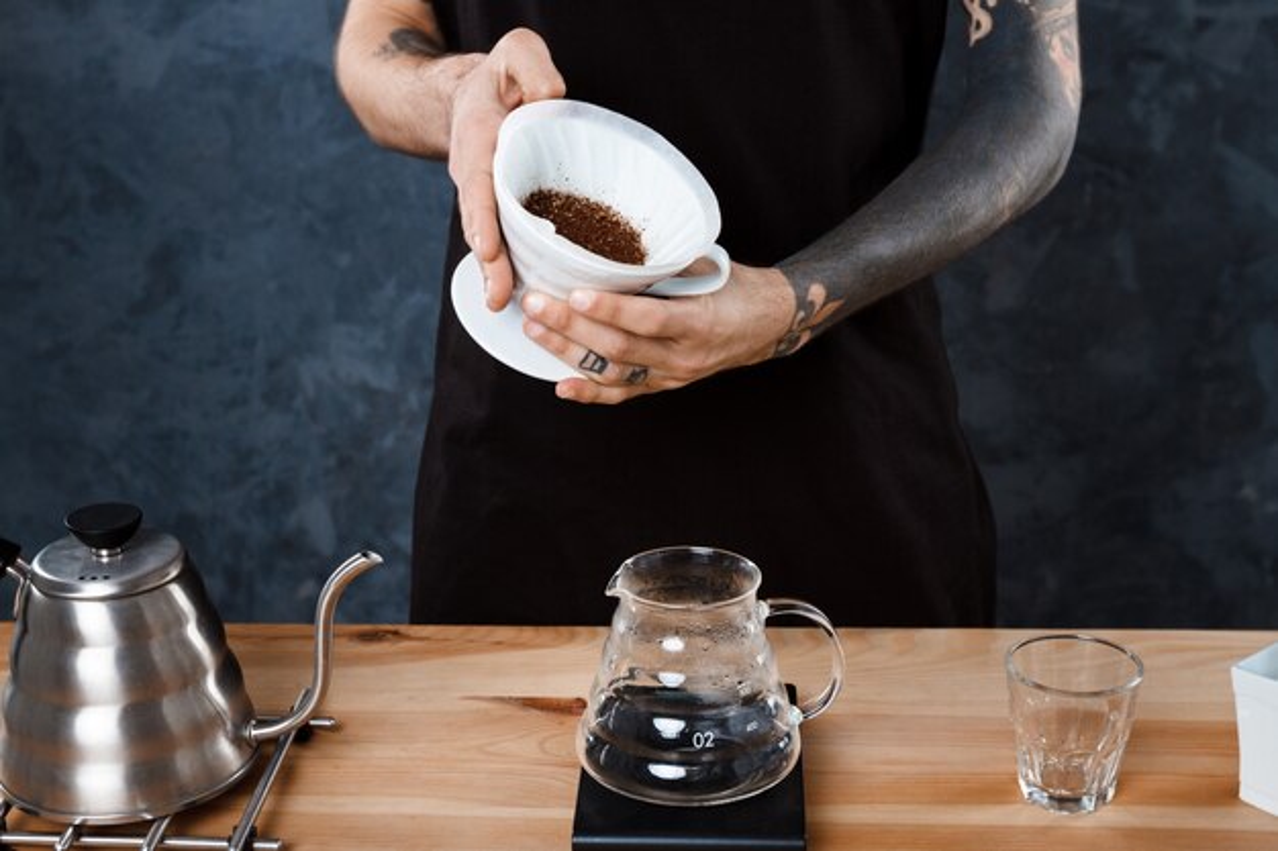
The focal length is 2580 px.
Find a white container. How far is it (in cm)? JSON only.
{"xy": [611, 182], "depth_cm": 143.8}
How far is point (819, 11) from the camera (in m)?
1.64
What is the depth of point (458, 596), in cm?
173.8
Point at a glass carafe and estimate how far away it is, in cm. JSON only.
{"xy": [695, 682], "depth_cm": 129.7}
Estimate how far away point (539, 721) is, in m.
1.40
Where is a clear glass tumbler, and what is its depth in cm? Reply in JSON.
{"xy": [1070, 717], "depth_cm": 130.8}
